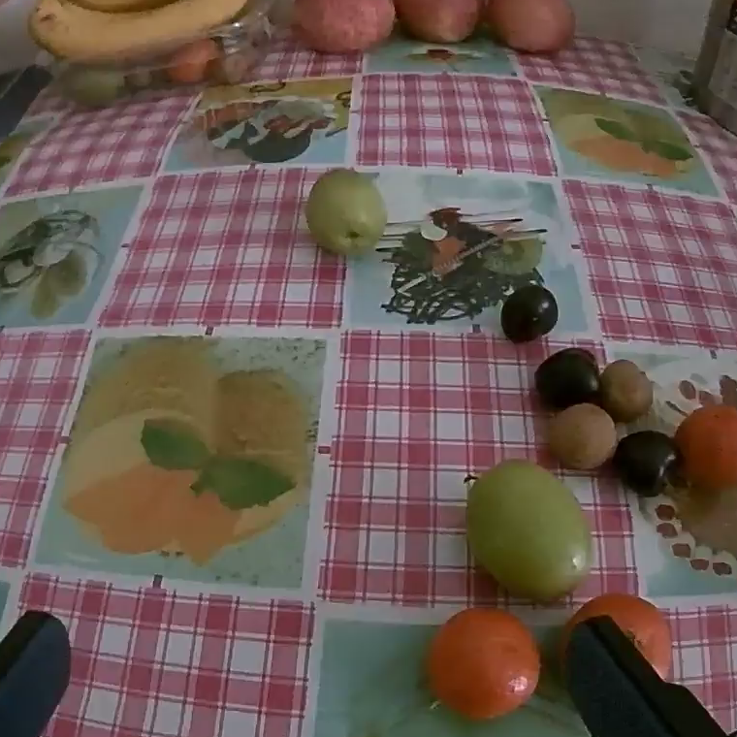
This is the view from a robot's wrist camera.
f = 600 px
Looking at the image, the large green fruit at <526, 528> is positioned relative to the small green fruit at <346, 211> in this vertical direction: down.
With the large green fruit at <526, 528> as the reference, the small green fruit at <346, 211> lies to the left in the picture.
